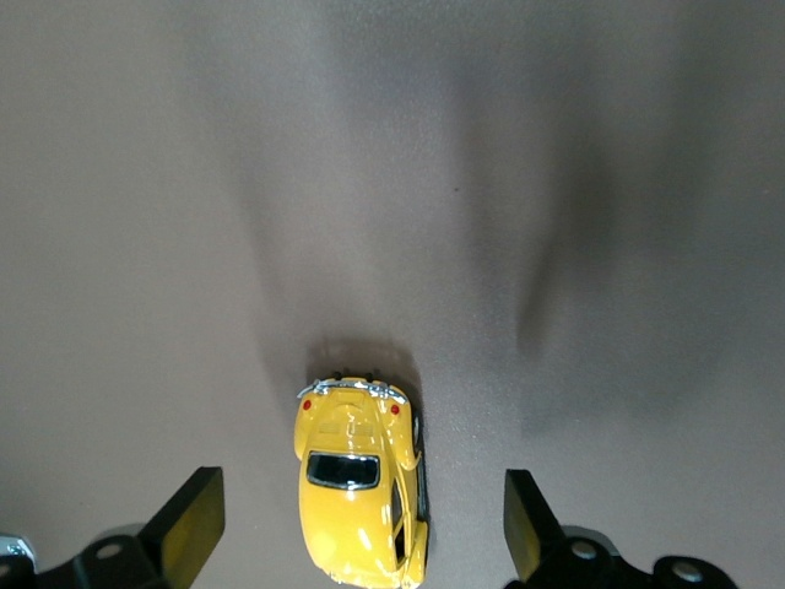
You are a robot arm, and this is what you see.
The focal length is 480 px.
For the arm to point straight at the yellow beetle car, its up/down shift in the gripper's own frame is 0.7 cm down.
